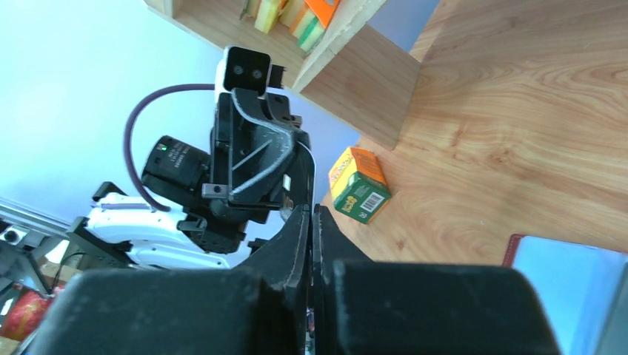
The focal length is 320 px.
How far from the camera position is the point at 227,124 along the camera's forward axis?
0.858ft

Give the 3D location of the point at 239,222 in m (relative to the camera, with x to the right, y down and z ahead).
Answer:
(-0.081, 0.054, 0.360)

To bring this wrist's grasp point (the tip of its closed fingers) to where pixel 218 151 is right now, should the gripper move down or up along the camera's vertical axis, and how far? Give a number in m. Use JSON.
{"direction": "up", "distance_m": 0.038}

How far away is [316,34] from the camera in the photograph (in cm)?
47.7

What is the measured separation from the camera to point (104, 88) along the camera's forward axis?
2.181 ft

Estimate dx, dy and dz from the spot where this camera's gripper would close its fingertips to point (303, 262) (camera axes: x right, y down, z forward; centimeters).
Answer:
(0.4, 0.4, -6.7)

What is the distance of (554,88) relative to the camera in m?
0.33

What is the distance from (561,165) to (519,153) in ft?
0.16

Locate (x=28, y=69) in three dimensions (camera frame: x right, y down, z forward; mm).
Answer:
(-564, -213, 629)

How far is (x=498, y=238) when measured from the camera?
0.31 m

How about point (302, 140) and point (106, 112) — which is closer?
point (302, 140)

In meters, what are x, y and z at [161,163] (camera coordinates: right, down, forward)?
(-0.146, -0.012, 0.308)

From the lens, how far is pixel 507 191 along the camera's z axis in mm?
327

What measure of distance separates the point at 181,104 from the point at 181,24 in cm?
27.2

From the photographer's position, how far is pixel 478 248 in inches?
12.90

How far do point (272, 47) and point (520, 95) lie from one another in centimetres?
35.4

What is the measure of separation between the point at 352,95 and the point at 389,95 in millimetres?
79

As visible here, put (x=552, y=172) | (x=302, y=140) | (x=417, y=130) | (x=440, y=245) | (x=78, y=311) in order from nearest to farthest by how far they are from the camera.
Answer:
(x=78, y=311), (x=302, y=140), (x=552, y=172), (x=440, y=245), (x=417, y=130)

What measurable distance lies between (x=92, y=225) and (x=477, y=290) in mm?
527

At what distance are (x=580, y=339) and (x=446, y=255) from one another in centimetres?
15.1

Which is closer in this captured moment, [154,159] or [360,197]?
[154,159]

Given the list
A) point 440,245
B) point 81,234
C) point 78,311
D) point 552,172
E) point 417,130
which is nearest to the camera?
point 78,311

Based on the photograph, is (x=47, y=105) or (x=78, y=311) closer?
(x=78, y=311)

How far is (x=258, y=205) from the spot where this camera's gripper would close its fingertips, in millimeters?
111

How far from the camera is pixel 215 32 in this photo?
0.47 metres

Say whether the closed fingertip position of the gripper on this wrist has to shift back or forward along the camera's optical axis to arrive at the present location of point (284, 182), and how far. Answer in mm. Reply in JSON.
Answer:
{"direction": "forward", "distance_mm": 62}

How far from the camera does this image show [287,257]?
0.280 feet
